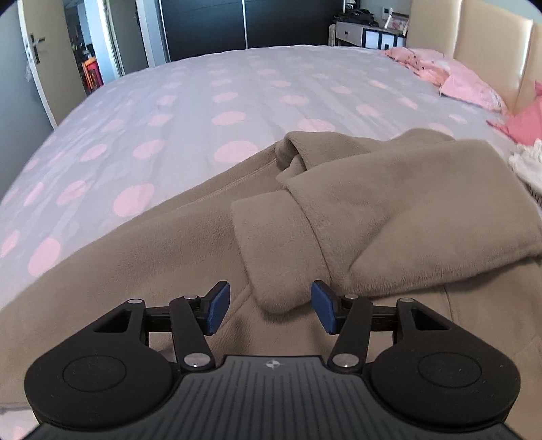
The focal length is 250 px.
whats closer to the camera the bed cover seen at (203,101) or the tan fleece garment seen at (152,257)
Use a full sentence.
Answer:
In the depth comparison of the bed cover seen at (203,101) and the tan fleece garment seen at (152,257), the closer one is the tan fleece garment.
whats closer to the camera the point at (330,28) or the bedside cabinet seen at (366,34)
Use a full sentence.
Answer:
In the depth comparison of the point at (330,28) and the bedside cabinet seen at (366,34), the closer one is the bedside cabinet seen at (366,34).
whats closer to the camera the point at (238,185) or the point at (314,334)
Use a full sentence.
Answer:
In the depth comparison of the point at (238,185) and the point at (314,334), the closer one is the point at (314,334).
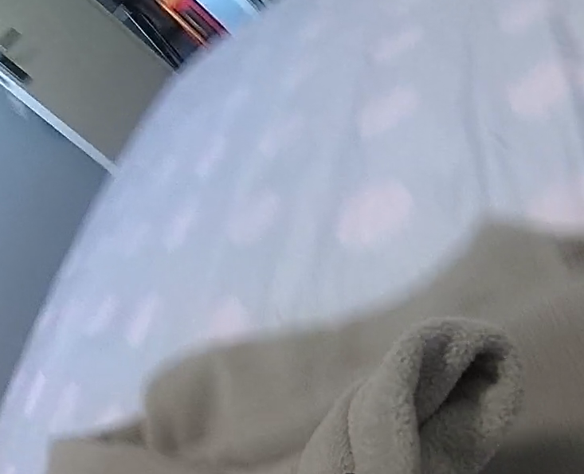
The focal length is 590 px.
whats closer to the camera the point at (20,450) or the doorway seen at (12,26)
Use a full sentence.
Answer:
In the depth comparison of the point at (20,450) and the doorway seen at (12,26), the closer one is the point at (20,450).
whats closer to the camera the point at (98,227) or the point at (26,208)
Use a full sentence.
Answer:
In the depth comparison of the point at (98,227) and the point at (26,208), the closer one is the point at (98,227).
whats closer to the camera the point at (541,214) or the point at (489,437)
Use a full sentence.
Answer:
In the depth comparison of the point at (541,214) and the point at (489,437), the closer one is the point at (489,437).
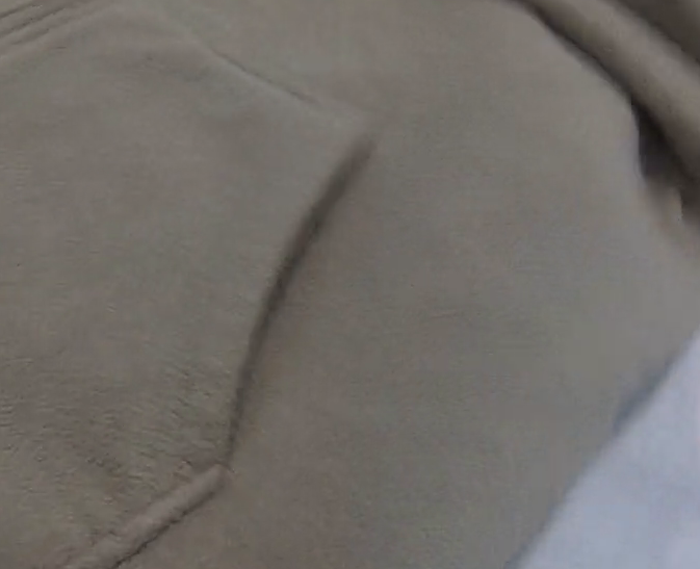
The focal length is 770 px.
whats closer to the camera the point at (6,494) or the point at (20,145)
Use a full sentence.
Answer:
In the depth comparison of the point at (6,494) and the point at (20,145), the closer one is the point at (6,494).
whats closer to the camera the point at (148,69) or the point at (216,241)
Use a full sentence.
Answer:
In the depth comparison of the point at (148,69) and the point at (216,241), the closer one is the point at (216,241).
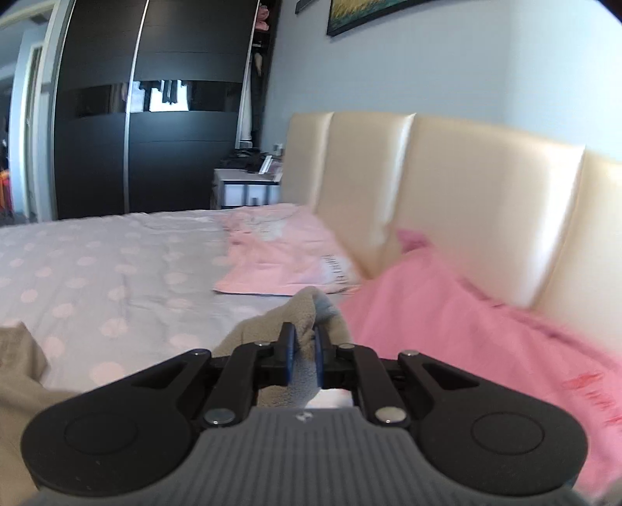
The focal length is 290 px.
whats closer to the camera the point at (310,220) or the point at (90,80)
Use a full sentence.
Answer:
In the depth comparison of the point at (310,220) and the point at (90,80), the closer one is the point at (310,220).
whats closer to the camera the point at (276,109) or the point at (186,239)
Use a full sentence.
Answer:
In the depth comparison of the point at (276,109) and the point at (186,239), the closer one is the point at (186,239).
